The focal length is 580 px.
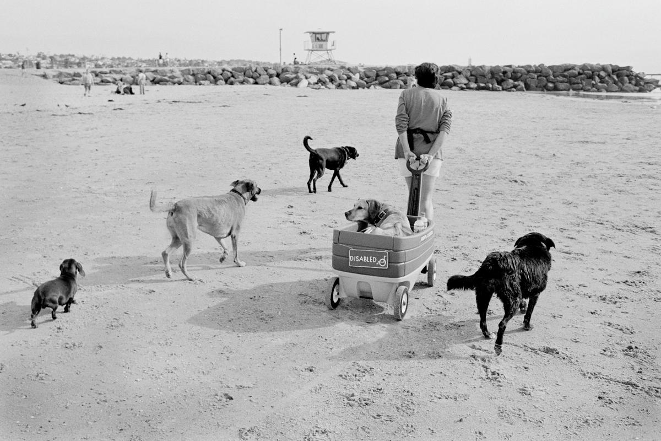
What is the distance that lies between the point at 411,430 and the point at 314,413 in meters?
0.63

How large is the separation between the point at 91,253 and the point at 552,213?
645cm

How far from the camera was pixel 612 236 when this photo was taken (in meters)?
7.70

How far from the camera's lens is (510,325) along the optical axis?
5211 millimetres

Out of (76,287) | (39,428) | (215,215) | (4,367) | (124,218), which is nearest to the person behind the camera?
(39,428)

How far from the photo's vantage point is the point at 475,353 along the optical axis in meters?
4.66

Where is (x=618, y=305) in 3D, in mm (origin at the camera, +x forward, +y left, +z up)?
(5617, -2794, -826)

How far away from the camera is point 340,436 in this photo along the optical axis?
3.54 m

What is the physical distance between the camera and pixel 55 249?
21.9 feet

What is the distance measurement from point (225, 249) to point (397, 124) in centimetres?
244

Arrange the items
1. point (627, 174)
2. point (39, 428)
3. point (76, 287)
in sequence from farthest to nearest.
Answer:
point (627, 174) → point (76, 287) → point (39, 428)

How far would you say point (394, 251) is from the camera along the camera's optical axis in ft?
16.1

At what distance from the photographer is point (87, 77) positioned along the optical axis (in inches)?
1081

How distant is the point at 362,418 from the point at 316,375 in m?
0.62

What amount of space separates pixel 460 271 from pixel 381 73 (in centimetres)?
3969

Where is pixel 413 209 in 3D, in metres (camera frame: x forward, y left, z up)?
(5.96, -0.86, 0.11)

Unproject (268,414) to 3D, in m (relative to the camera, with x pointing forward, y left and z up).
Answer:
(3.75, 0.40, -1.26)

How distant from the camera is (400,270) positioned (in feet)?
16.2

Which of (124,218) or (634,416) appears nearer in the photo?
(634,416)

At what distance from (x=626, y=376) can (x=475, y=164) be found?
821cm

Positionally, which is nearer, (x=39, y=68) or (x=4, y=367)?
(x=4, y=367)

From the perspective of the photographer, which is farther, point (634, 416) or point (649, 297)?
point (649, 297)

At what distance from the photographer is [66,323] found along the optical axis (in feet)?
16.1
